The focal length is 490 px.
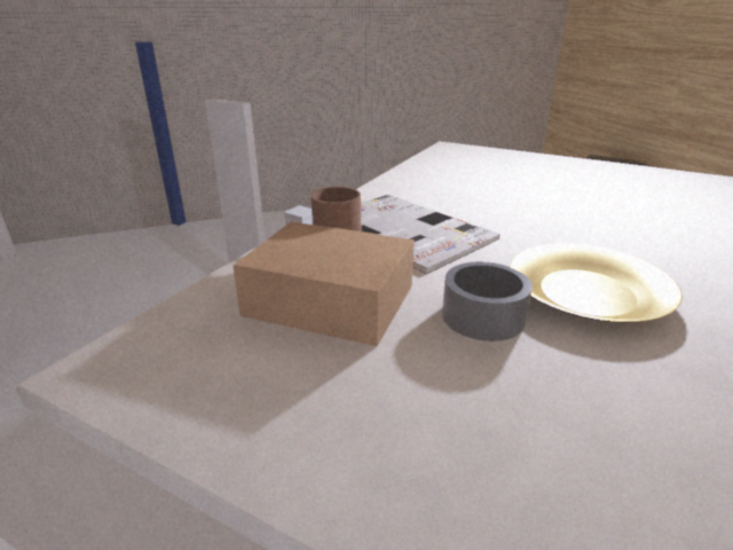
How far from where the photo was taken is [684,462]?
1.274ft

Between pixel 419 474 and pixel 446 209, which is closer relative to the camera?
pixel 419 474

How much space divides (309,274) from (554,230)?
458 millimetres

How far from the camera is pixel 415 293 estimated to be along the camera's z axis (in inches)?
24.27

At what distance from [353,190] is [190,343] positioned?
28.9 cm

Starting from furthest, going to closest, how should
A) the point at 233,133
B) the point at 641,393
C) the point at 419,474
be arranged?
the point at 233,133, the point at 641,393, the point at 419,474

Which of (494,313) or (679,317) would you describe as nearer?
(494,313)

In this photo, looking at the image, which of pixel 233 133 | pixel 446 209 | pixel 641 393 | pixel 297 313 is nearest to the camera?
pixel 641 393

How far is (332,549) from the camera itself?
32.6 centimetres

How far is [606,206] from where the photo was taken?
0.885 metres

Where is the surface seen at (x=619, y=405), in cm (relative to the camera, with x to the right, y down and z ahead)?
(22.8, 11.7, 44.4)

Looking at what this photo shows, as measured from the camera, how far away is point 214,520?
4.409 ft

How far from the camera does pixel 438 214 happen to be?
32.39 inches

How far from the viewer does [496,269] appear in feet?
1.900

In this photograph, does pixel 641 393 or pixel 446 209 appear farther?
pixel 446 209

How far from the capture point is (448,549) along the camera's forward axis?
0.326 m

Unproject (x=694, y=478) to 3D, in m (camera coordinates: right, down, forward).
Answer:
(0.250, 0.155, 0.375)

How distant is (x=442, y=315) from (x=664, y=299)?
25.9 centimetres

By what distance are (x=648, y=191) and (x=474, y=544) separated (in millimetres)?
859

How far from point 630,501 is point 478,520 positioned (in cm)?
11.5

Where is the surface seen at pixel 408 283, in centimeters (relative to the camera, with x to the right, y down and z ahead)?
(5.2, 1.1, 60.7)

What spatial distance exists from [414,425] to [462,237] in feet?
1.255

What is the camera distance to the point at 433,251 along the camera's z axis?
0.699m
